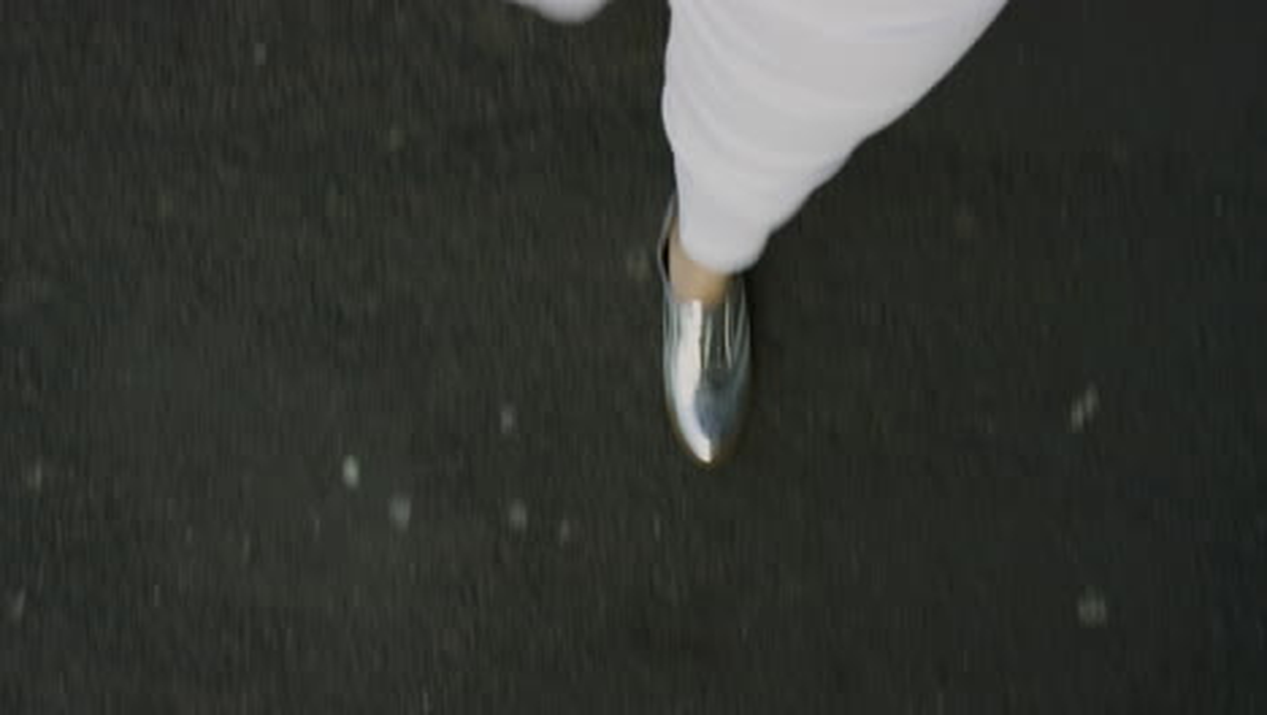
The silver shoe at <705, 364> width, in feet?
I'd put it at 0.3 feet.
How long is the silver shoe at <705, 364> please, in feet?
That's around 0.8 feet.
